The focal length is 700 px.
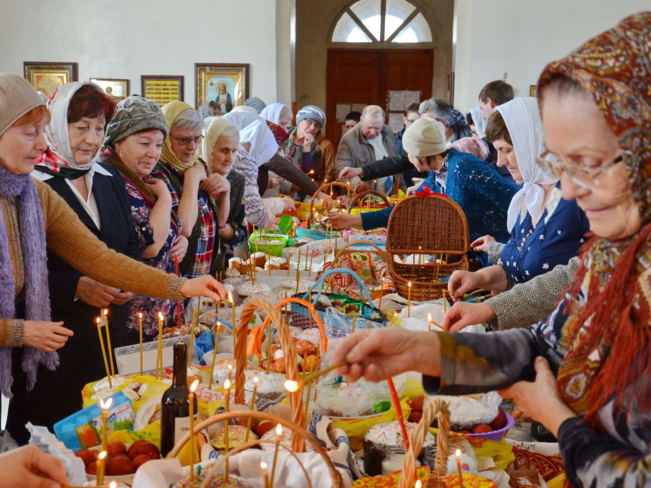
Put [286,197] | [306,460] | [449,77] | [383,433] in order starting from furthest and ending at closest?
[449,77], [286,197], [383,433], [306,460]

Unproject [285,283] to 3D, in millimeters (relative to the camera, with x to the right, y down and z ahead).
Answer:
(-181, 180, 3172)

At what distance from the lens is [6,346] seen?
1.87 metres

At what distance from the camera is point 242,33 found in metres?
9.63

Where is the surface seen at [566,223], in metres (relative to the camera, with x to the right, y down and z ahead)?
(0.77, -0.06, 2.26)

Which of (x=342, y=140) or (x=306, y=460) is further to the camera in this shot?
(x=342, y=140)

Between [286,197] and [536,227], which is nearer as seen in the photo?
[536,227]

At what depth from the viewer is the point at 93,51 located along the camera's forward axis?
9.73 m

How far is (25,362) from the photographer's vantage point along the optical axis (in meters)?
2.04

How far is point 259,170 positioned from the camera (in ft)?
18.2

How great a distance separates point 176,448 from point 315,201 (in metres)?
4.99

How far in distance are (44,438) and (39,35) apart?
9.55m

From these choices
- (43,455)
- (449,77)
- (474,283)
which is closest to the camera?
(43,455)

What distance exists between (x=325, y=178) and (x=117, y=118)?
199 inches

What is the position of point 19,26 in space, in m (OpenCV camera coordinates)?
(-4.29, -3.05, 9.67)

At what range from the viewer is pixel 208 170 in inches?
145

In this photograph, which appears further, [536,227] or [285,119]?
[285,119]

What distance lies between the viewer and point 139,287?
2.22m

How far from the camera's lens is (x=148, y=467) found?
1.26 metres

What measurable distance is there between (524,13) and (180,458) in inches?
369

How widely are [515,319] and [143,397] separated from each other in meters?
1.06

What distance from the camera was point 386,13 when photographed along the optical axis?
13.0m

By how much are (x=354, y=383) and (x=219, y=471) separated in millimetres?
581
